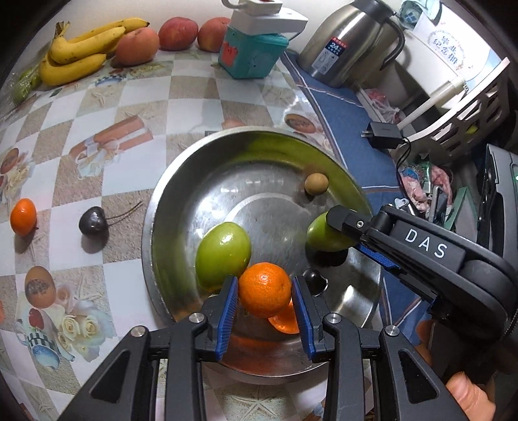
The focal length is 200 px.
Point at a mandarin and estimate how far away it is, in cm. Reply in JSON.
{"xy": [264, 289], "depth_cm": 11.6}
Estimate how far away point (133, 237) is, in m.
0.142
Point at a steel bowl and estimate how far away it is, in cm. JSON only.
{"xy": [155, 210], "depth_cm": 12.6}
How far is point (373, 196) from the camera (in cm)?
27.6
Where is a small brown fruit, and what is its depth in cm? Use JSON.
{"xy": [316, 184], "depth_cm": 20.6}
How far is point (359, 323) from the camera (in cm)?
16.7
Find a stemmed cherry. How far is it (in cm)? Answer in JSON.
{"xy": [92, 221], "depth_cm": 11.5}
